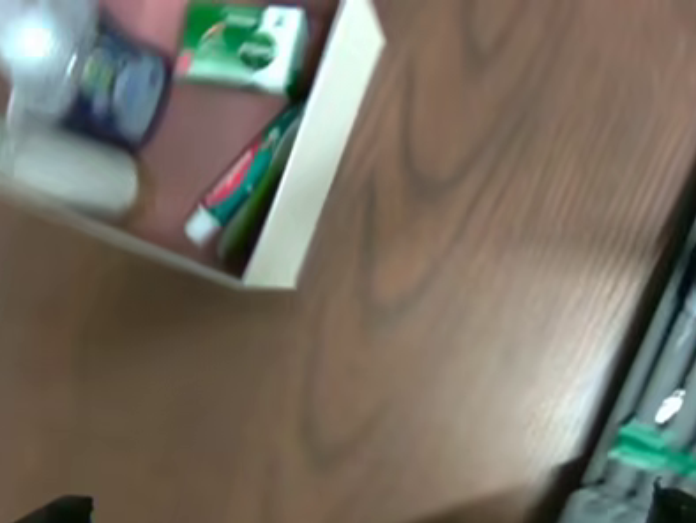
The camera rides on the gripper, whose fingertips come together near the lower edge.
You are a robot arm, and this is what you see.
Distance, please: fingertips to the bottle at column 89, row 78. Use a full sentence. The Euclidean distance from the gripper fingertips to the bottle at column 89, row 78 is 35 cm.
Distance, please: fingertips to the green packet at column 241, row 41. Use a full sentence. The Euclidean distance from the gripper fingertips to the green packet at column 241, row 41 is 38 cm.
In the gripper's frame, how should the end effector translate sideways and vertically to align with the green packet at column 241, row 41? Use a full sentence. Aligning the claw with the green packet at column 241, row 41 in the gripper frame takes 8 cm left and 7 cm up.
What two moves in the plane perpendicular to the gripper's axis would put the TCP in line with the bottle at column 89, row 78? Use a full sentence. The alignment correction needed for the bottle at column 89, row 78 in the gripper's frame is 16 cm left and 5 cm up.
